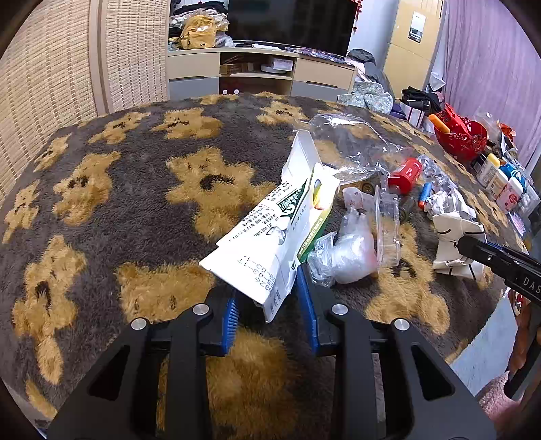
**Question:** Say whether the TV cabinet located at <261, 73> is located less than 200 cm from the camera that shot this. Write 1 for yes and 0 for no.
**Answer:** 1

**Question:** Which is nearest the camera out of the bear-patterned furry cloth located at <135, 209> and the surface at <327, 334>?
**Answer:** surface at <327, 334>

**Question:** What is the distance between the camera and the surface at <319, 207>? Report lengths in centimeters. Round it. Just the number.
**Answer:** 14

